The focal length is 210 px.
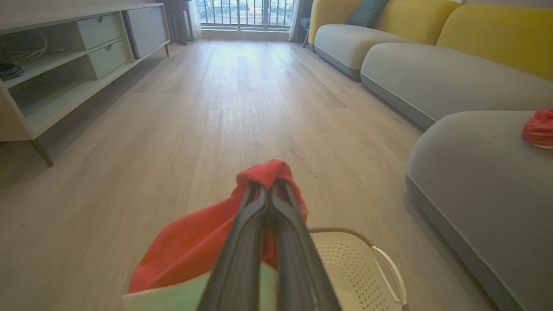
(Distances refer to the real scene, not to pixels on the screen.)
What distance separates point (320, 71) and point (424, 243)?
1777 mm

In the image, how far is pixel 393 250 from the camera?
607 millimetres

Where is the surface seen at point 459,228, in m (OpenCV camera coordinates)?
(0.478, 0.204, 0.521)

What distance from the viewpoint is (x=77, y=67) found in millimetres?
1062

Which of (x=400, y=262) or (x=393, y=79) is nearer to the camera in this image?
(x=400, y=262)

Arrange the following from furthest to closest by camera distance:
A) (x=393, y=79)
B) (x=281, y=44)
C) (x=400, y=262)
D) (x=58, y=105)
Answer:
1. (x=281, y=44)
2. (x=393, y=79)
3. (x=58, y=105)
4. (x=400, y=262)

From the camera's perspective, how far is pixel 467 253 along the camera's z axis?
20.14 inches

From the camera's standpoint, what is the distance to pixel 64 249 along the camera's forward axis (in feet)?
1.897

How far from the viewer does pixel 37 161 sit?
0.867 m

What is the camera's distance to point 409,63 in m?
1.212

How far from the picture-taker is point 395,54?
1339 millimetres

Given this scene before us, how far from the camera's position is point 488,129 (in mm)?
495

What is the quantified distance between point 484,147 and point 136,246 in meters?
0.947

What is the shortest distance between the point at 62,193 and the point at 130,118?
56.7 centimetres

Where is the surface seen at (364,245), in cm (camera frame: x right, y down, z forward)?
(20.3, 21.8, 46.7)

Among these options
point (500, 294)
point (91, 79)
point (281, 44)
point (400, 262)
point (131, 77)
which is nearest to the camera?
point (500, 294)

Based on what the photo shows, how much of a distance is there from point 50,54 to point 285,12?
3.395 metres

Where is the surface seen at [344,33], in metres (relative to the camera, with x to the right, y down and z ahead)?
(0.671, -1.109, 1.993)

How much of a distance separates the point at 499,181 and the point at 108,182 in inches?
46.43

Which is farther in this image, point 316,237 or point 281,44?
point 281,44

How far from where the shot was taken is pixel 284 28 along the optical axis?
356.4 centimetres

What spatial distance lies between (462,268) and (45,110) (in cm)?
160.7

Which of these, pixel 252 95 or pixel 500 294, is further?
pixel 252 95
